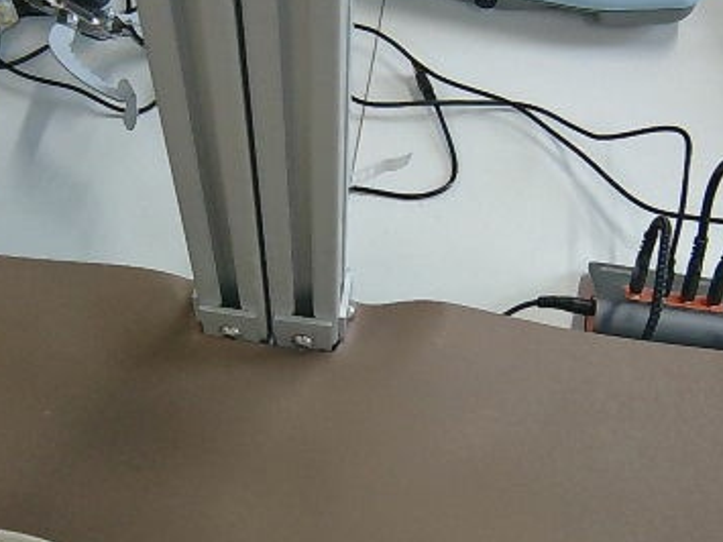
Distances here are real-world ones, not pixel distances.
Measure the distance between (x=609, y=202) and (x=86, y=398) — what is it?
364mm

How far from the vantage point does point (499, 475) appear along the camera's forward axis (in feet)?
1.298

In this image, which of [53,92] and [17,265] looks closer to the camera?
[17,265]

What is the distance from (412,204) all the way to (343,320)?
212 mm

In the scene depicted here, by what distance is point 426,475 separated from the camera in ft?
1.295

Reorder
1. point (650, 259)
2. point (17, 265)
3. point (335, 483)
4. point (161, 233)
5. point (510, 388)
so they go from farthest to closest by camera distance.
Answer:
point (161, 233)
point (650, 259)
point (17, 265)
point (510, 388)
point (335, 483)

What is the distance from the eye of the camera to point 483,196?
2.028 ft

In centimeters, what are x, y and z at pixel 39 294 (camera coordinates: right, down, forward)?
(-15.0, 1.1, 44.0)

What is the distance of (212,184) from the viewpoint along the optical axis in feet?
1.152

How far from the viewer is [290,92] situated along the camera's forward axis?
304 millimetres

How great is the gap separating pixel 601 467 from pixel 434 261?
216mm

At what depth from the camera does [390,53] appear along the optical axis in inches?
27.22

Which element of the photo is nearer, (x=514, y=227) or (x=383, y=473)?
(x=383, y=473)

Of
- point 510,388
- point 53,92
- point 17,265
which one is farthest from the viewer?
point 53,92

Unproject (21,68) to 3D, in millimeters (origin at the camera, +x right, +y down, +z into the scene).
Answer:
(-239, -142, 672)

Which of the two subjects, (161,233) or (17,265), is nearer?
(17,265)

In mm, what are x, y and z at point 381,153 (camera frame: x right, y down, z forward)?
(14, -78, 638)

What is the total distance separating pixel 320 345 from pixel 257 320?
0.031 m

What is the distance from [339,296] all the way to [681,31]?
1.441 ft

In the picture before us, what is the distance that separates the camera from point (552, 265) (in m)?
0.587

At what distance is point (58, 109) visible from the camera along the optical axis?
65.6cm

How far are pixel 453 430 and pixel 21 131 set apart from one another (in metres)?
0.393

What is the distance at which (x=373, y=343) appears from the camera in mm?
429
